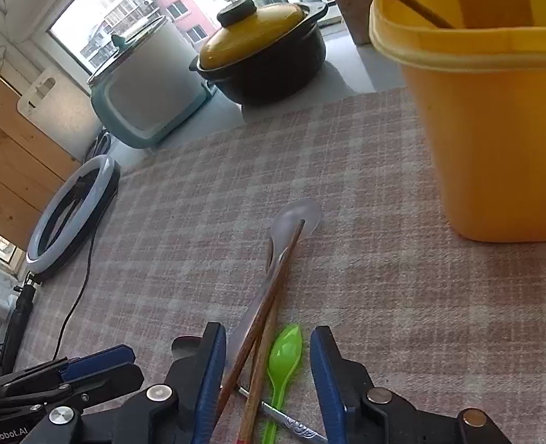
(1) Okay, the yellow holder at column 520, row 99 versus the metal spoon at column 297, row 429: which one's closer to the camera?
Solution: That's the yellow holder.
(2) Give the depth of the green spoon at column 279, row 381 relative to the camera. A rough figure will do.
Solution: Somewhere near 18 centimeters.
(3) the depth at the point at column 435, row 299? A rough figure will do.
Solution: 17 centimeters, roughly.
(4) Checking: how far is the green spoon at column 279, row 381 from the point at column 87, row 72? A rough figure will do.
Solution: That's roughly 80 centimeters.
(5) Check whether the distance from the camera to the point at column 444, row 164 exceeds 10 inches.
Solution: nope
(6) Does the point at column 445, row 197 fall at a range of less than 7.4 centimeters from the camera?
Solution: nope
